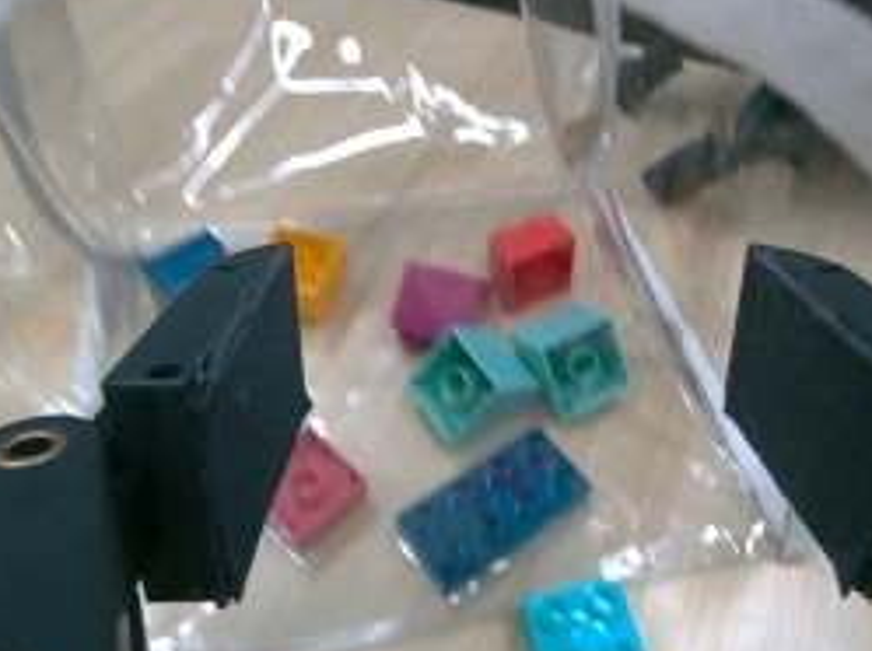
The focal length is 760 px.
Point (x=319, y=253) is 0.7 inches above the table.
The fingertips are 6.8 inches off the table.
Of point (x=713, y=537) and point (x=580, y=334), point (x=580, y=334) is higher.
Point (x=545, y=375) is 0.8 inches above the table.
